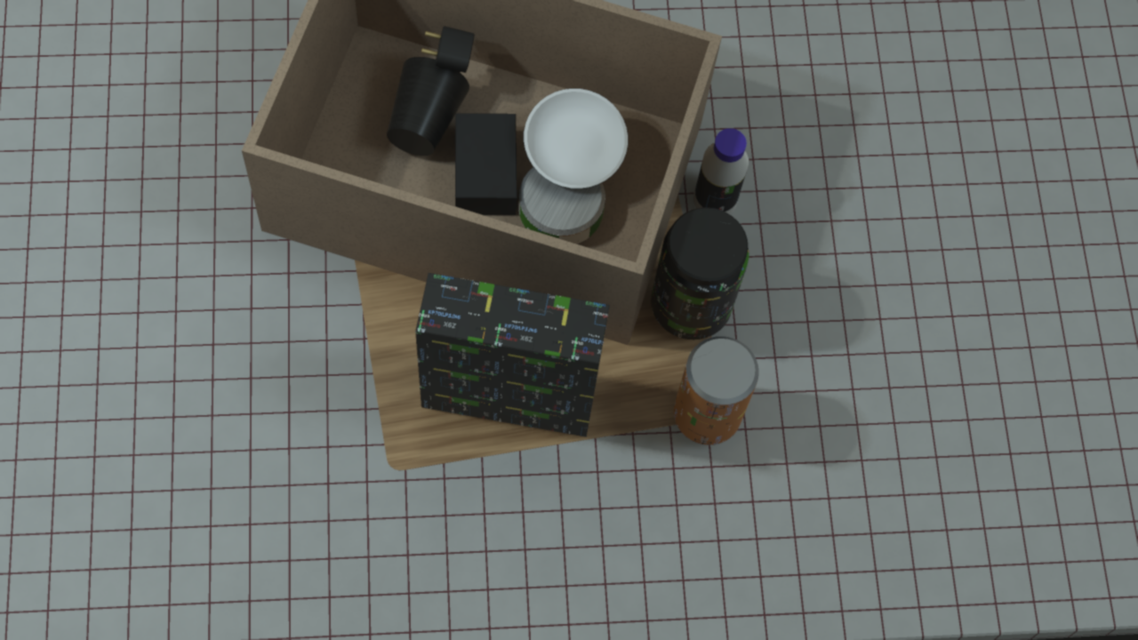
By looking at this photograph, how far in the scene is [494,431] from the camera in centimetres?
174.8

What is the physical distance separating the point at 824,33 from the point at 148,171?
71.3cm

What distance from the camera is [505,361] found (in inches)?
63.12

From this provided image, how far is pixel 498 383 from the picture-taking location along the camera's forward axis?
5.437 feet

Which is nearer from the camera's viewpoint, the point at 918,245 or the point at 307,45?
the point at 307,45

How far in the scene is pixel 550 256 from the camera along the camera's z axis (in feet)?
5.439

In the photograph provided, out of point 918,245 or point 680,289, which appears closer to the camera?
point 680,289

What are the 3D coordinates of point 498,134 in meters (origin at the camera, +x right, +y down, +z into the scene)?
(-0.070, -0.184, 1.821)

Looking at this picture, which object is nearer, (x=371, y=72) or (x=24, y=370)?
(x=24, y=370)

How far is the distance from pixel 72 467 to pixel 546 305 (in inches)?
19.13

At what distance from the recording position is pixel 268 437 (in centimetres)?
173.6

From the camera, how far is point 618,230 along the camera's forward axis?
1832mm

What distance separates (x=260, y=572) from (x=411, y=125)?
1.494ft

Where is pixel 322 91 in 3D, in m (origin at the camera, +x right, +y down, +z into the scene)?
(-0.248, -0.230, 1.845)

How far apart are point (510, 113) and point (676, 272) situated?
30.2 cm

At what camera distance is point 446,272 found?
1766mm

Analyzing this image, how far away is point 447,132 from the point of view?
186.6 cm
